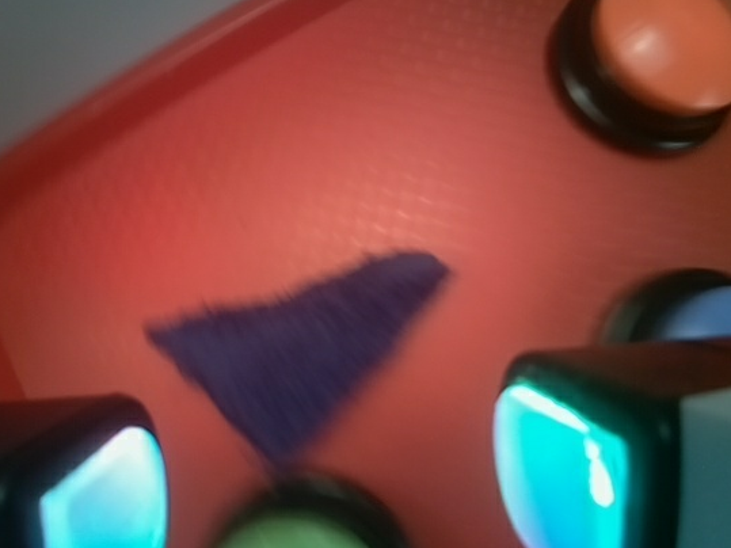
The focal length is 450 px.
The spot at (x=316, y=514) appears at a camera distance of 16.3cm.
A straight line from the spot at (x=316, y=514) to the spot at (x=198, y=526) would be 6.2cm long.
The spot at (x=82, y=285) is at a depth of 19.8cm.
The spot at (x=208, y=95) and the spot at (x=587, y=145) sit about 18.0cm from each other.
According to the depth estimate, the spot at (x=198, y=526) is 18.6cm from the camera.
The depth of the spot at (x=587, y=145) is 20.6cm.
